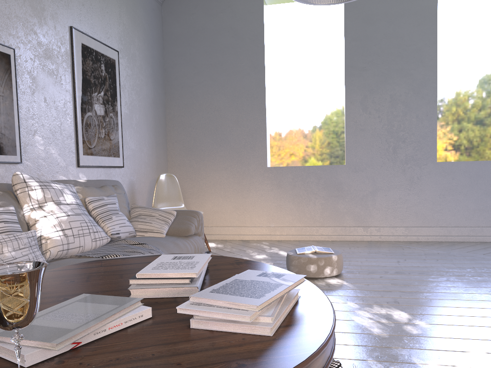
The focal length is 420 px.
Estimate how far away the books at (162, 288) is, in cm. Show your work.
Opposite edges: (130, 296), (203, 278)
Physical span ≈ 18.2 cm
Apparent span = √((203 − 130)² + (296 − 278)²) = 75 px
Depth = focal length × physical span ÷ apparent span = 420 × 18.2 ÷ 75 = 101.9 cm
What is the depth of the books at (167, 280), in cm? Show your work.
Opposite edges: (129, 280), (193, 280)
Physical span ≈ 15.7 cm
Apparent span = 193 − 129 = 64 px
Depth = focal length × physical span ÷ apparent span = 420 × 15.7 ÷ 64 = 103.0 cm
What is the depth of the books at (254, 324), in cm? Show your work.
Opposite edges: (190, 326), (299, 297)
Physical span ≈ 20.9 cm
Apparent span = √((299 − 190)² + (326 − 297)²) = 113 px
Depth = focal length × physical span ÷ apparent span = 420 × 20.9 ÷ 113 = 77.7 cm
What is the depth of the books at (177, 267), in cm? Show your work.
Opposite edges: (136, 276), (210, 254)
Physical span ≈ 18.7 cm
Apparent span = √((210 − 136)² + (276 − 254)²) = 77 px
Depth = focal length × physical span ÷ apparent span = 420 × 18.7 ÷ 77 = 102.0 cm
